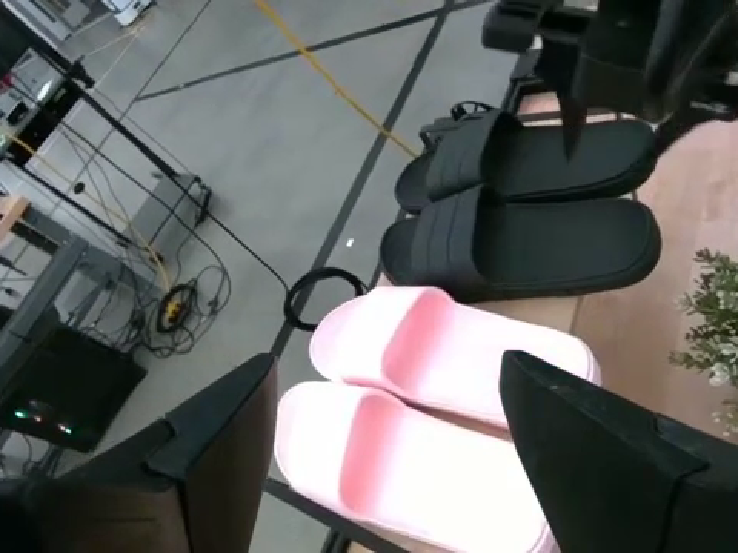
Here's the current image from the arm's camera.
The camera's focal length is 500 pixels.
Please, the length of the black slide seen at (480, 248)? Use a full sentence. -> The estimated length of the black slide seen at (480, 248) is 23.1 centimetres.
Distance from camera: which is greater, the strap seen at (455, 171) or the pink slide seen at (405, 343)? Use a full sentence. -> Of the strap seen at (455, 171) and the pink slide seen at (405, 343), the camera is farther from the strap.
